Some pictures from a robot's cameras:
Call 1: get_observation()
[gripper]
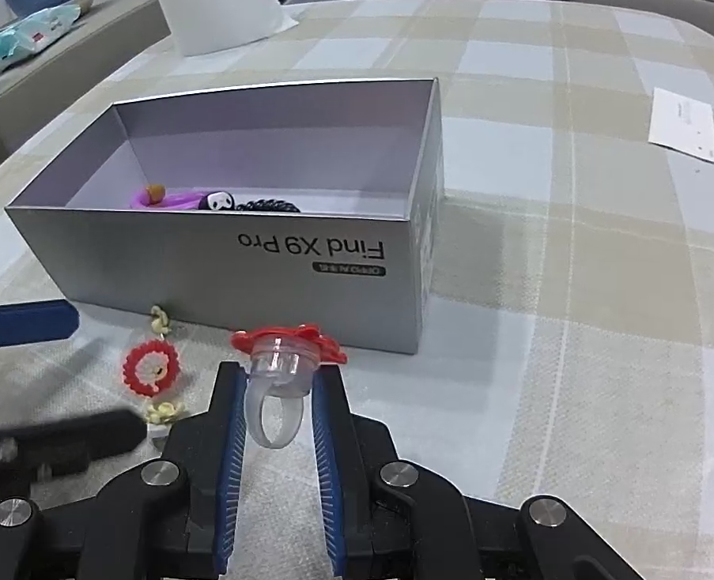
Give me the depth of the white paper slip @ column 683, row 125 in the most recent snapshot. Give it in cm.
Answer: 26.0
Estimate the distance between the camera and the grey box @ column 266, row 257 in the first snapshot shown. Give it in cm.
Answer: 15.7
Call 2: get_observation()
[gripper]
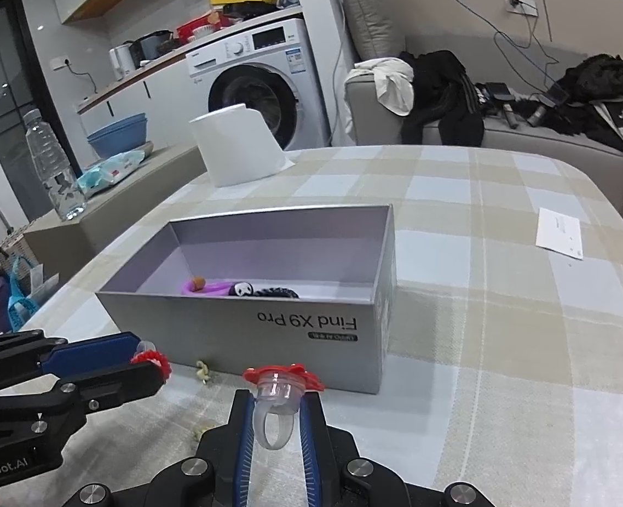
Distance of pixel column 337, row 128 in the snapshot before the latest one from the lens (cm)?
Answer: 22.2
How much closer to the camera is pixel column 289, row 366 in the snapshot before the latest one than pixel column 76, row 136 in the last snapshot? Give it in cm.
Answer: 175.0
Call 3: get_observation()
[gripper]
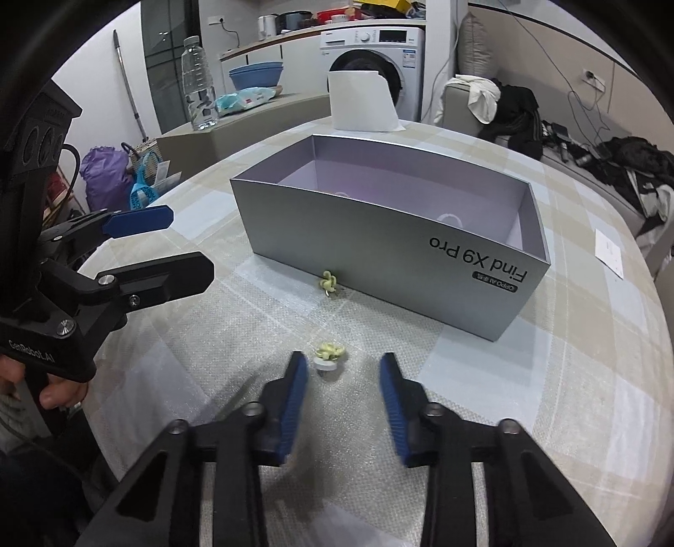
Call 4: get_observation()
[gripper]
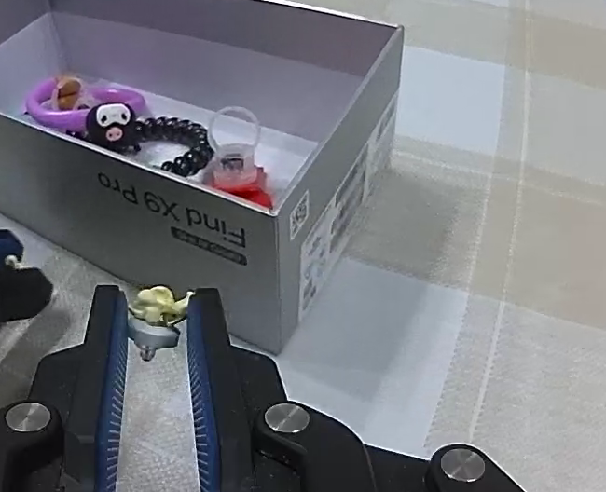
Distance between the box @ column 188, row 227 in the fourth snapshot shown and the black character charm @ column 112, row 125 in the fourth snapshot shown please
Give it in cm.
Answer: 9.3
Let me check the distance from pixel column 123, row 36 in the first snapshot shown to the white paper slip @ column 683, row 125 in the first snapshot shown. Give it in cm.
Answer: 63.4
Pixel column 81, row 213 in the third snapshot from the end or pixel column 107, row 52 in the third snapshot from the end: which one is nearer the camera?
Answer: pixel column 81, row 213 in the third snapshot from the end
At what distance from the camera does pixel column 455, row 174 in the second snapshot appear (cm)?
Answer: 41.2
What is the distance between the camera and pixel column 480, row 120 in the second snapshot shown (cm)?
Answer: 100.9
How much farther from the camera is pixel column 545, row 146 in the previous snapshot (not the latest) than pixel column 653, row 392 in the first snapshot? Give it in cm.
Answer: 61.8
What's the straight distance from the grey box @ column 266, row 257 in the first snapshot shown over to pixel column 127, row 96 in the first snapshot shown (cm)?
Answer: 36.3
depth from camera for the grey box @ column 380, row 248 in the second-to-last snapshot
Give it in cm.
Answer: 12.7
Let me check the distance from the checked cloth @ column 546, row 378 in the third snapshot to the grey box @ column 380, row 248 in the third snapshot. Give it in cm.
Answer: 12.7
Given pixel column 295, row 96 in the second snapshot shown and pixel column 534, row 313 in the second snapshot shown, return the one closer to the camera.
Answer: pixel column 534, row 313 in the second snapshot shown
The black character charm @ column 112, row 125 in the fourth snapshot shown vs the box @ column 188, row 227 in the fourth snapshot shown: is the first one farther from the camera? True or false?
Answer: true
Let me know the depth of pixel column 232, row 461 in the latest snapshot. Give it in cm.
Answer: 7.6
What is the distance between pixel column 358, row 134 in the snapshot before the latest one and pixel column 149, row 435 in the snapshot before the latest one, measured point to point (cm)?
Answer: 47.5
